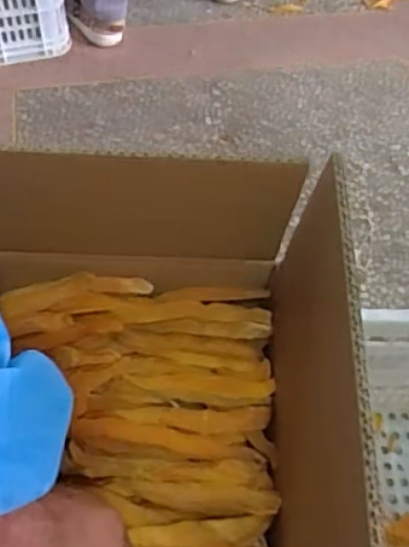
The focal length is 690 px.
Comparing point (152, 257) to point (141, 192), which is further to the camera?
point (152, 257)

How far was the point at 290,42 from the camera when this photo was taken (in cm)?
138.5

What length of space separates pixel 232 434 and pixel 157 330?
0.334 ft

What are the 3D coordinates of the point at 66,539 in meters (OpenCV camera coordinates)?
(-0.070, 0.133, 0.363)

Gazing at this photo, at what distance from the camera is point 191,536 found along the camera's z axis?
0.50 meters

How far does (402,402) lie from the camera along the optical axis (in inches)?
39.78

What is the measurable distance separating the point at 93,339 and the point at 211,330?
97 millimetres

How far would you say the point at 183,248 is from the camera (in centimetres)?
57.0

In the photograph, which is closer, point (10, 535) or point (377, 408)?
point (10, 535)

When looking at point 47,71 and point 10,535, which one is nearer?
point 10,535

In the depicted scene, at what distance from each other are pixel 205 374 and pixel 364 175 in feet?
2.52

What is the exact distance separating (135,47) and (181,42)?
9.3cm

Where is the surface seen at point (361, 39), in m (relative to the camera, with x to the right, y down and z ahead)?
(0.327, -0.489, 1.397)

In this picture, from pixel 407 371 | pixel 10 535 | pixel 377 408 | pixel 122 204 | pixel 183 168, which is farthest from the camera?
pixel 377 408

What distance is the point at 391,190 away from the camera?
4.013 ft

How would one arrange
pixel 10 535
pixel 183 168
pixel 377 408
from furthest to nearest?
pixel 377 408 → pixel 183 168 → pixel 10 535

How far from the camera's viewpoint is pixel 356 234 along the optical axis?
3.849 feet

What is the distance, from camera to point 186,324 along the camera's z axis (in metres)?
0.58

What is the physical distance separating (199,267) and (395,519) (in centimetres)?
53.6

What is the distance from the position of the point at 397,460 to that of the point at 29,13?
98.7cm

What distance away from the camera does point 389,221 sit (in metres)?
1.19

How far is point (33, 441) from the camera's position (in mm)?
337

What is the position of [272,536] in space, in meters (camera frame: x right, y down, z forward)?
(0.049, 0.191, 0.528)
